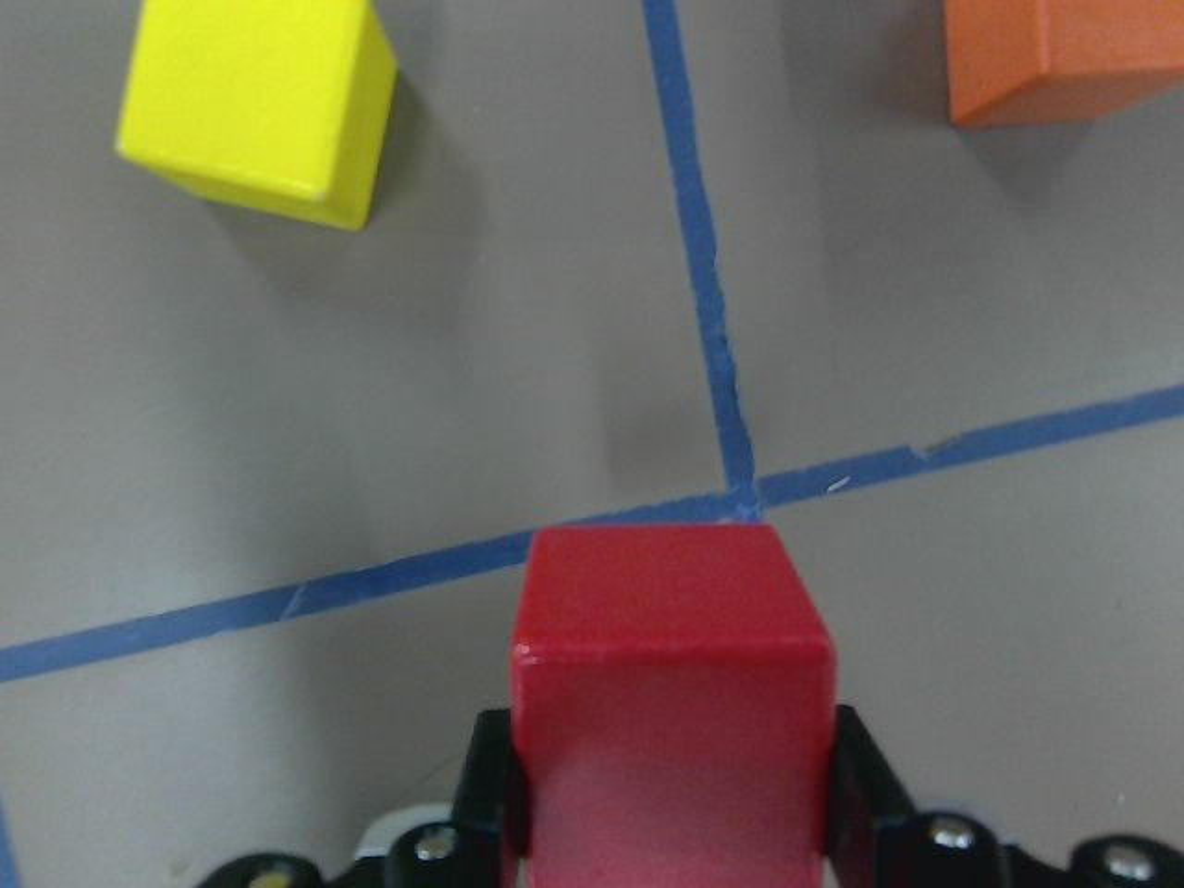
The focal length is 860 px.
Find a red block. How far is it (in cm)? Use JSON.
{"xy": [676, 652], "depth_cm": 13.1}
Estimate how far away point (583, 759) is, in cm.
13.4
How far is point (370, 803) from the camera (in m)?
0.243
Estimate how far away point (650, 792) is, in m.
0.135
